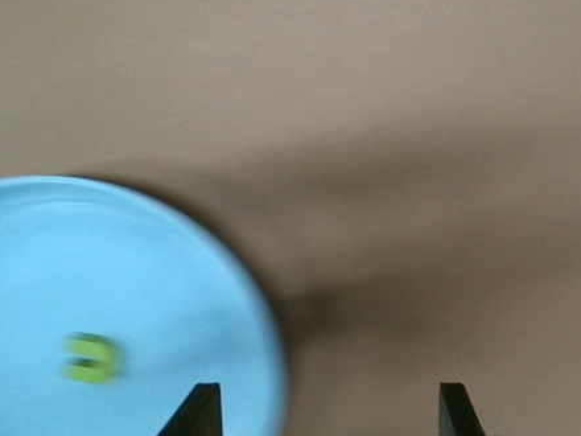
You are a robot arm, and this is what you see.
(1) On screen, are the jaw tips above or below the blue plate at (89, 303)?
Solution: below
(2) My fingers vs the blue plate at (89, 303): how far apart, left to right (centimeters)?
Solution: 12.6 cm left
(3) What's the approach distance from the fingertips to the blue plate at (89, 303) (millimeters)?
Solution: 90 mm
